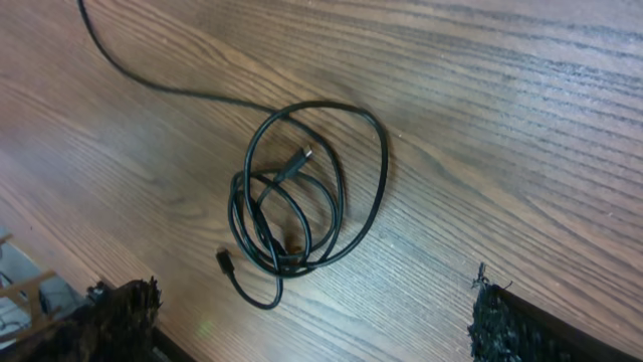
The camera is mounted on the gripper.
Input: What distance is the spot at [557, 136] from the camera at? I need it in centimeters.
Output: 19.7 cm or so.
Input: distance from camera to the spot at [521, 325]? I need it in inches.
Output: Depth: 2.9 in.
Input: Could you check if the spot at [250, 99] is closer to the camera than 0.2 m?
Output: no
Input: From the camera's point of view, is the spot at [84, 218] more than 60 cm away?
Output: no
